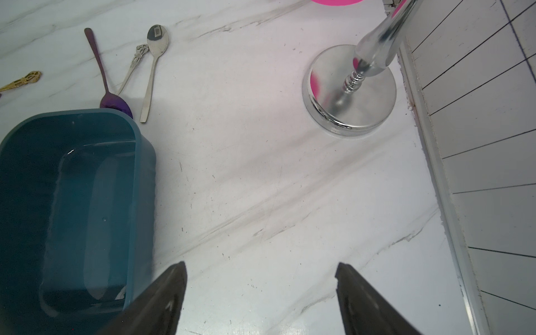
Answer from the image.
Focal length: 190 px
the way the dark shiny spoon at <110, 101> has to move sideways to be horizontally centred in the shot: right.
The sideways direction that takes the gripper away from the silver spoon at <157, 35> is right.
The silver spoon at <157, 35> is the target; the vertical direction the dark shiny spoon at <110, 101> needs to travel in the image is up.
